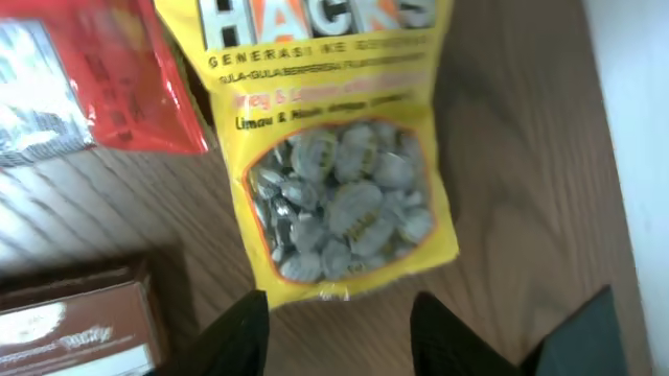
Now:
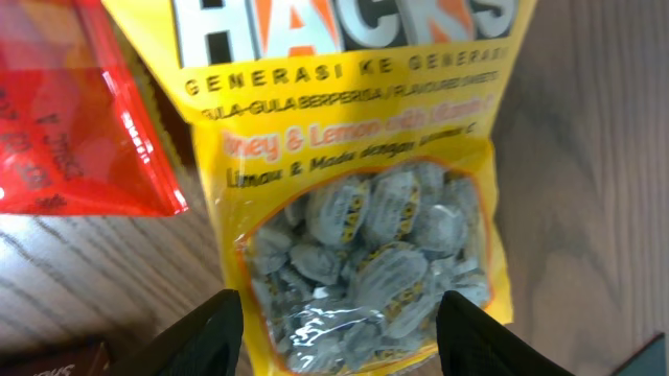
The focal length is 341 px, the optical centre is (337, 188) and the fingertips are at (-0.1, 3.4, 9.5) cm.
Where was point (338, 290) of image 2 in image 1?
[317, 215]
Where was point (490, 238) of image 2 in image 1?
[431, 179]
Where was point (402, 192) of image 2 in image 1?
[362, 142]
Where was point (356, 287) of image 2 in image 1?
[330, 213]
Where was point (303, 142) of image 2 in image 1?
[286, 98]
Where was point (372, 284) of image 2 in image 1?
[342, 210]
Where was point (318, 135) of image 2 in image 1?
[295, 94]
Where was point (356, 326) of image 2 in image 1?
[332, 244]
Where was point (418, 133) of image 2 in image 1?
[368, 96]
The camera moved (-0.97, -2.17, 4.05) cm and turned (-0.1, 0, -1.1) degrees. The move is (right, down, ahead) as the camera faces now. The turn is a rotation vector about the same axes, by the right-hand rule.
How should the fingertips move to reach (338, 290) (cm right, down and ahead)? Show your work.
Same point in image 1: (317, 215)
Lens distortion: small
With the camera's turn undone = (317, 215) rotated by (0.1, 0, 1.1) degrees = (316, 214)
Shift in y = 214 - 290 = -76 px
Pixels from centre = 214 - 188 = 26 px
Depth = (focal length * move down - pixels from centre * move ahead) / shift = (341 * (-2.17) - 26 * 4.05) / (-76) = (-739.97 - 105.3) / (-76) = -845.27 / (-76) = 11.1 cm
Right of the camera = (x - centre x) * depth / focal length = (338 - 337) * 11.1 / 341 = 0.0 cm
Down from the camera = (y - centre y) * depth / focal length = (290 - 188) * 11.1 / 341 = 3.3 cm
Offset = (right, down, depth) - fingertips = (0.0, 3.3, 11.1) - (-0.1, 3.4, 9.5) = (0.1, -0.1, 1.6) cm
If I closed now, would that point be between the fingertips? maybe
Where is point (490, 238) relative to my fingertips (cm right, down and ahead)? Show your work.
Same point in image 1: (431, 179)
Lens distortion: small
With the camera's turn undone = (431, 179) rotated by (0.1, 0, 1.1) degrees = (431, 180)
Shift in x = 431 - 490 = -59 px
Pixels from centre = 431 - 337 = 94 px
Depth = (focal length * move right - pixels from centre * move ahead) / shift = (341 * (-0.97) - 94 * 4.05) / (-59) = (-330.77 - 380.7) / (-59) = -711.47 / (-59) = 12.1 cm
Right of the camera = (x - centre x) * depth / focal length = (490 - 337) * 12.1 / 341 = 5.4 cm
Down from the camera = (y - centre y) * depth / focal length = (238 - 188) * 12.1 / 341 = 1.8 cm
Offset = (right, down, depth) - fingertips = (5.4, 1.8, 12.1) - (-0.1, 3.4, 9.5) = (5.5, -1.6, 2.6) cm
If I closed now, would that point be between the fingertips? no
